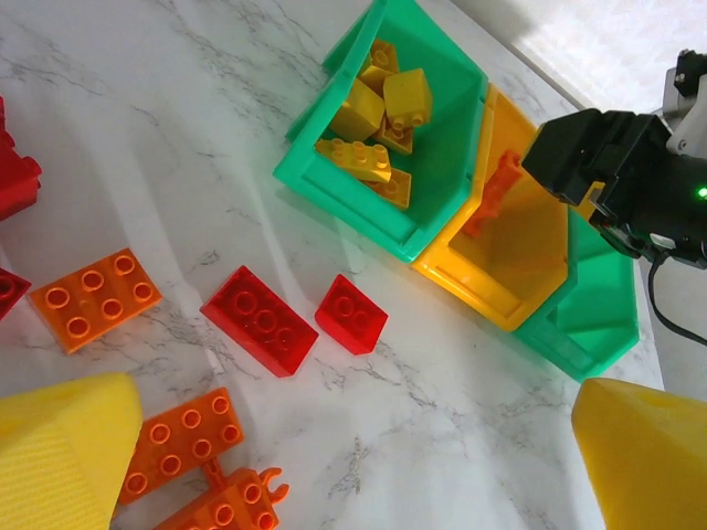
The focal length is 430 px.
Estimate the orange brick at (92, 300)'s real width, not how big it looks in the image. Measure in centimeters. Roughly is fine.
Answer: 3 cm
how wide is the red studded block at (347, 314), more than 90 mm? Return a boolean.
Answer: false
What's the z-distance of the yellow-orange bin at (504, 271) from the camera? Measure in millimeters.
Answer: 400 mm
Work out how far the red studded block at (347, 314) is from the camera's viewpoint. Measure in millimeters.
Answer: 284 mm
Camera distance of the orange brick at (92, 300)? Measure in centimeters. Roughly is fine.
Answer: 20 cm
